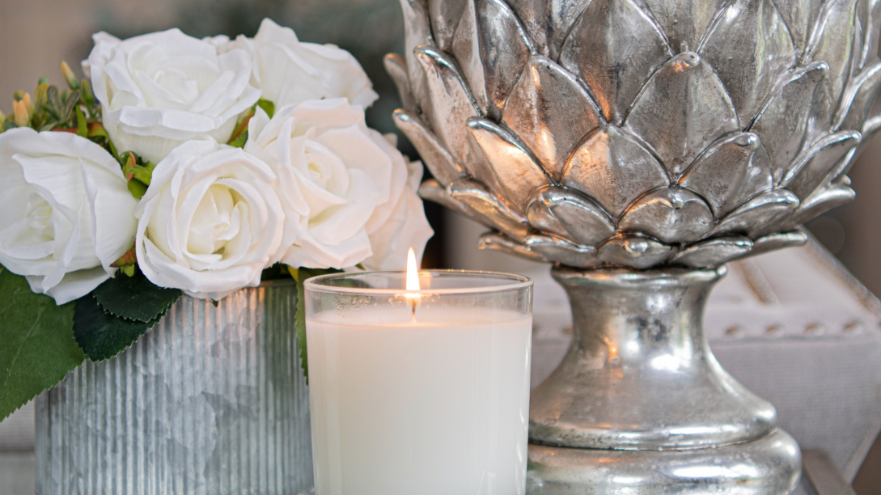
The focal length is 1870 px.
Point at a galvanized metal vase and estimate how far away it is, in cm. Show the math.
Pixel: (184, 419)
Endpoints: (36, 490), (300, 366)
Apparent size = sqrt((300 - 36)^2 + (490 - 366)^2) = 292 px
True size ≈ 10.5 cm
Depth = focal length * true size / apparent size = 1870 * 10.5 / 292 = 67.2 cm
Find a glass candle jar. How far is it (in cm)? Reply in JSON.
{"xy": [420, 412], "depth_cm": 62.5}
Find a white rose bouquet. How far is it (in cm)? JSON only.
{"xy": [154, 196], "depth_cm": 63.3}
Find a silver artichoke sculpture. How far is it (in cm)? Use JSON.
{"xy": [638, 8], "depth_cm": 62.7}
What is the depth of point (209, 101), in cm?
65.1
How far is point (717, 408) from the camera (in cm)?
68.7
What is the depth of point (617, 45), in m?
0.630
